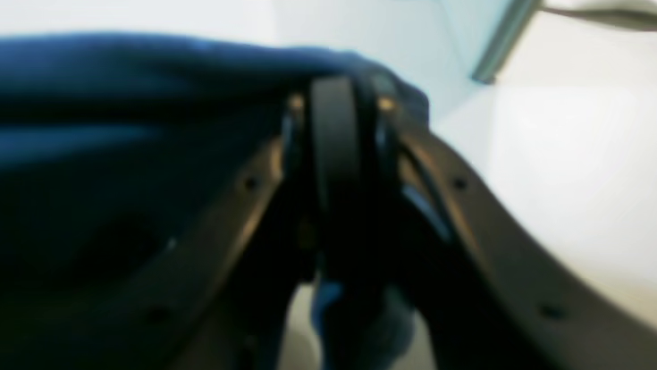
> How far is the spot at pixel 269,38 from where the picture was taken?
Around 0.393 meters
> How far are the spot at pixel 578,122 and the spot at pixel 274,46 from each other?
Around 0.253 meters
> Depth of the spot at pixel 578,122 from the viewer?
Around 0.380 meters
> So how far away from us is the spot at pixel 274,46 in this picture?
Around 0.390 meters
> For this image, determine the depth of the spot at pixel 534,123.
Around 0.377 meters
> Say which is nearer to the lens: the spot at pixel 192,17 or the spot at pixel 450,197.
The spot at pixel 450,197
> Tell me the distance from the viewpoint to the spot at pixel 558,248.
Around 0.337 meters
